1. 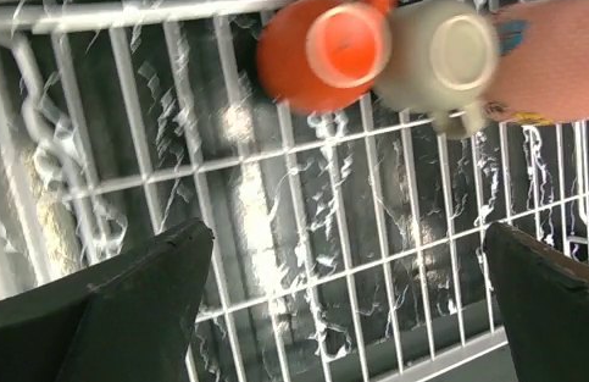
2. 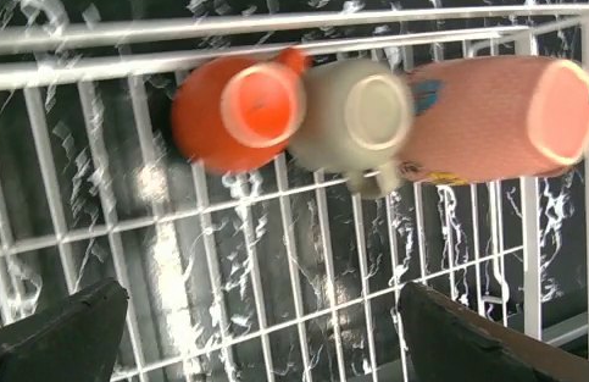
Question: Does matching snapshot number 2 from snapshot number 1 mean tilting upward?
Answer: yes

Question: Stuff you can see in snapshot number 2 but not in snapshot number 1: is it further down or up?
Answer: up

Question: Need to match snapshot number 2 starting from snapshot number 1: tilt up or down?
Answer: up

